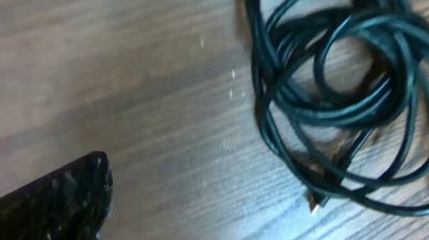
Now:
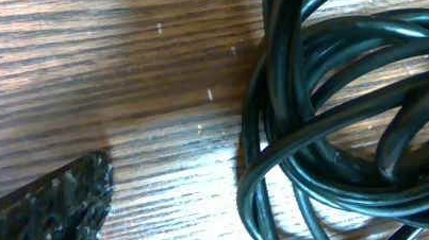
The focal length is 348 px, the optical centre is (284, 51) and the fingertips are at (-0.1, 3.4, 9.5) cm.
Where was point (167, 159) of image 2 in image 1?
[213, 114]
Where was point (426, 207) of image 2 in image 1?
[363, 114]
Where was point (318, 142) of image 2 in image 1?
[290, 83]
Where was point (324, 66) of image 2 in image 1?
[289, 46]
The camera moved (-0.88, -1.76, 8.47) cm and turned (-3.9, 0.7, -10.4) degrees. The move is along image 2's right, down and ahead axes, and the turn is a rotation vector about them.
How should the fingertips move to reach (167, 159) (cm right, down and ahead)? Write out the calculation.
Same point in image 1: (213, 114)
Lens distortion: small
Without the rotation = (213, 114) rotated by (3.9, -0.7, 10.4) degrees = (201, 76)
Disparity in y = 76 - 159 = -83 px
Pixels from centre = 76 - 51 = 25 px
Depth = (focal length × move down - pixels from centre × move ahead) / disparity = (348 × (-1.76) - 25 × 8.47) / (-83) = (-612.48 - 211.75) / (-83) = -824.23 / (-83) = 9.9 cm
Right of the camera = (x - centre x) × depth / focal length = (167 - 284) × 9.9 / 348 = -3.3 cm
Down from the camera = (y - centre y) × depth / focal length = (159 - 51) × 9.9 / 348 = 3.1 cm
Offset = (right, down, depth) - fingertips = (-3.3, 3.1, 9.9) - (-0.1, 3.4, 9.5) = (-3.2, -0.3, 0.4) cm
Between the fingers? maybe
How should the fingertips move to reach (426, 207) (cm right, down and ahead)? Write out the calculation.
Same point in image 1: (363, 114)
Lens distortion: small
Without the rotation = (363, 114) rotated by (3.9, -0.7, 10.4) degrees = (347, 102)
Disparity in y = 102 - 207 = -105 px
Pixels from centre = 102 - 51 = 51 px
Depth = (focal length × move down - pixels from centre × move ahead) / disparity = (348 × (-1.76) - 51 × 8.47) / (-105) = (-612.48 - 431.97) / (-105) = -1044.45 / (-105) = 9.9 cm
Right of the camera = (x - centre x) × depth / focal length = (426 - 284) × 9.9 / 348 = 4.0 cm
Down from the camera = (y - centre y) × depth / focal length = (207 - 51) × 9.9 / 348 = 4.4 cm
Offset = (right, down, depth) - fingertips = (4.0, 4.4, 9.9) - (-0.1, 3.4, 9.5) = (4.1, 1.0, 0.4) cm
Between the fingers? maybe
